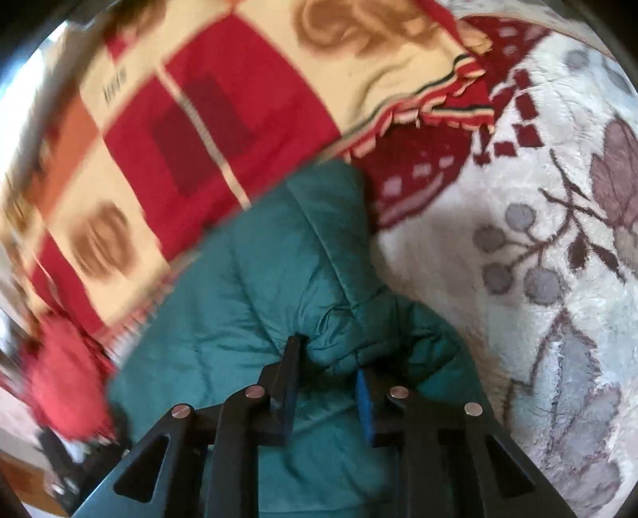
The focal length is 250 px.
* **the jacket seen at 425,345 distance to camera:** 100 mm
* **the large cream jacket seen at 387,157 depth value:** No large cream jacket in this image
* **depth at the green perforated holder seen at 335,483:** No green perforated holder in view
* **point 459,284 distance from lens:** 128 mm
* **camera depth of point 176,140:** 236 mm
